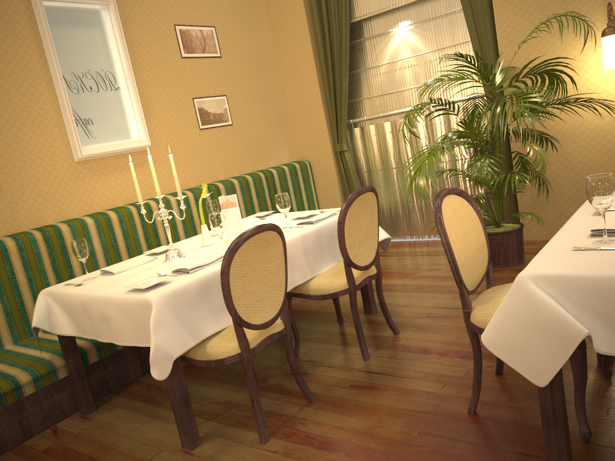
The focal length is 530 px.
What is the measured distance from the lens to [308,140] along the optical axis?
5.89 meters

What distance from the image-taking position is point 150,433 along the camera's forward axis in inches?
105

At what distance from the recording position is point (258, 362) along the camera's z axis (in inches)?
128

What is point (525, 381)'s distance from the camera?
96.8 inches

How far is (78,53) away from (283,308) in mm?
2864

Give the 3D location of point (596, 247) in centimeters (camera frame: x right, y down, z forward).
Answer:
(95, 5, 176)

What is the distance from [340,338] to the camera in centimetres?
339

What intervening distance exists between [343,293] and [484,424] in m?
1.04

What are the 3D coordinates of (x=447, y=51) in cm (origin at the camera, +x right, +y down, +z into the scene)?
(131, -166, 496)

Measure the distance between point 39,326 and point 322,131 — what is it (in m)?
3.75

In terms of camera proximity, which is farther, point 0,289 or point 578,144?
point 578,144

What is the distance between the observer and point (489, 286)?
2432 millimetres

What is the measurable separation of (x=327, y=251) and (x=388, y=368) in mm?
783

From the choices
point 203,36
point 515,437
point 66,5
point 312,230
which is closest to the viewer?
point 515,437

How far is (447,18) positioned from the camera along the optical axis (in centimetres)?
488

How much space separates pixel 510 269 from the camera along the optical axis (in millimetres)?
4050

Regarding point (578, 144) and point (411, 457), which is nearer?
point (411, 457)

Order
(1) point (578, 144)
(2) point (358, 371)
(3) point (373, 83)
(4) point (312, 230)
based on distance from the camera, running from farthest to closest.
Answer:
(3) point (373, 83), (1) point (578, 144), (4) point (312, 230), (2) point (358, 371)

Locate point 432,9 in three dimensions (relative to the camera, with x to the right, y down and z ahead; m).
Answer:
(1.16, -2.05, 4.94)

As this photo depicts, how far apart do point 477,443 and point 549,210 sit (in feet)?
9.91

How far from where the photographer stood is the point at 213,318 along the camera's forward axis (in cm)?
248

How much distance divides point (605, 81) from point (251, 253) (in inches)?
130

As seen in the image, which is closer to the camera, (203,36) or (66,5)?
(66,5)
